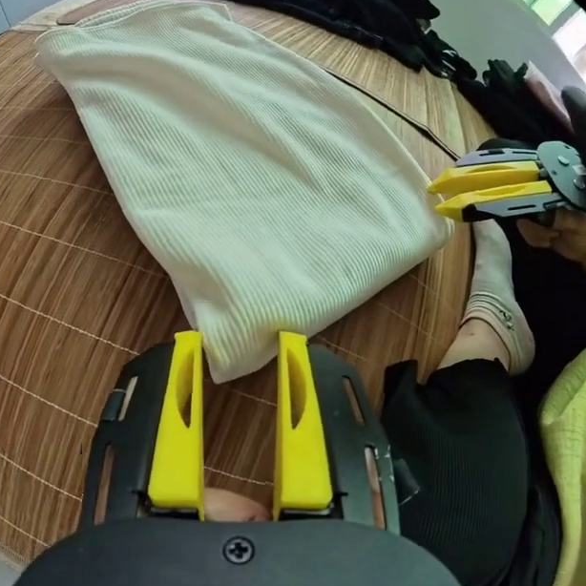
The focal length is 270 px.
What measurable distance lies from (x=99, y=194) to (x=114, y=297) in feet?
0.435

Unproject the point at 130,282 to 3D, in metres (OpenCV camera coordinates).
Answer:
(-0.161, -0.015, 0.238)

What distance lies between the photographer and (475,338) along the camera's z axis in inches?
14.00

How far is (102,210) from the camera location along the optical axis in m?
0.248

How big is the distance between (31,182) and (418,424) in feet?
1.798

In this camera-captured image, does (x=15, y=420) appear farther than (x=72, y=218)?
No

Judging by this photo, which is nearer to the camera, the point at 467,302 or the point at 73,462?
the point at 73,462

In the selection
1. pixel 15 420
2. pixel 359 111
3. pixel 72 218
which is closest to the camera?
pixel 15 420

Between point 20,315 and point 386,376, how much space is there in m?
0.428

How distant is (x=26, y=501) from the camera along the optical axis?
0.406ft

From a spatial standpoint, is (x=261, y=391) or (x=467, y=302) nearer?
(x=261, y=391)

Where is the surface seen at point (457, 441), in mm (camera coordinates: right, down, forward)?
(174, 137, 220)

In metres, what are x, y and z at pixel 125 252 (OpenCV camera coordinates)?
(-0.171, -0.048, 0.245)

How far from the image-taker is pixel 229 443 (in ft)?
0.731

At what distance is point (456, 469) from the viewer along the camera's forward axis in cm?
19.4

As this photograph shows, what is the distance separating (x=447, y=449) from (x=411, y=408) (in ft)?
0.222

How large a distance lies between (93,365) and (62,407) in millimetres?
55

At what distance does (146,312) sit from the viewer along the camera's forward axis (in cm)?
23.6

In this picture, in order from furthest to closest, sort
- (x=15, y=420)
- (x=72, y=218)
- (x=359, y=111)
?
(x=359, y=111), (x=72, y=218), (x=15, y=420)

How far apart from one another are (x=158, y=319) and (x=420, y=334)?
33.4cm

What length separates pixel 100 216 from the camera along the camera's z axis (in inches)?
9.68

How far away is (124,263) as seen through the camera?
242 millimetres

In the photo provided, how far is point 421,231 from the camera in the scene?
12.09 inches
